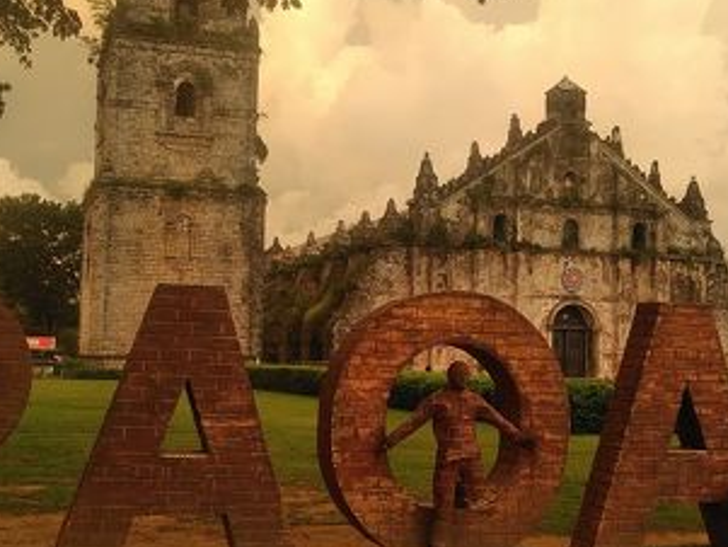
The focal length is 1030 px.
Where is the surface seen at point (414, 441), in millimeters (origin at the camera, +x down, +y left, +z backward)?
(2631, -806, -16214)

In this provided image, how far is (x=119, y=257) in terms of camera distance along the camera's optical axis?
31690mm

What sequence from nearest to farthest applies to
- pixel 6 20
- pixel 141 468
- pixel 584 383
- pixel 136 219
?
pixel 141 468 < pixel 6 20 < pixel 584 383 < pixel 136 219

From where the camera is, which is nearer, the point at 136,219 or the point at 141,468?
the point at 141,468

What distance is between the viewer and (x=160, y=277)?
3210 centimetres

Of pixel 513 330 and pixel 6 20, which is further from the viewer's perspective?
pixel 6 20

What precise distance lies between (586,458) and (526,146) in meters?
23.5

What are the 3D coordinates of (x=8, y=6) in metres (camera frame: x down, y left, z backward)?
(-3.36, 4.45, -12.91)

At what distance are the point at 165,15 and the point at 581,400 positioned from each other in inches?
798

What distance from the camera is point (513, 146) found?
1460 inches

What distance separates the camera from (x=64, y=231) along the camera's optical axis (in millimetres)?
57812

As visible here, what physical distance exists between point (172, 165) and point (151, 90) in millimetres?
2471

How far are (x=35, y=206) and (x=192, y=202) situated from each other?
91.8 feet

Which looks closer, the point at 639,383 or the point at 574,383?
the point at 639,383

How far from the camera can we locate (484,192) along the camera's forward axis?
119 ft

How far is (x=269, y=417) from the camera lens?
2076cm

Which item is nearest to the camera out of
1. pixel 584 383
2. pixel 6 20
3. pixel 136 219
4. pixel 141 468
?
pixel 141 468

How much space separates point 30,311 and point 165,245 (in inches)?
1128

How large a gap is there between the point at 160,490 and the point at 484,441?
32.2ft

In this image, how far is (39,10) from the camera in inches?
466

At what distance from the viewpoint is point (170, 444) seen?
14.4 m

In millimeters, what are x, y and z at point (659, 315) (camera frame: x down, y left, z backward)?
(325, -2276, -7856)

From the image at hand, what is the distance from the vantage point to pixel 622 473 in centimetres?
749
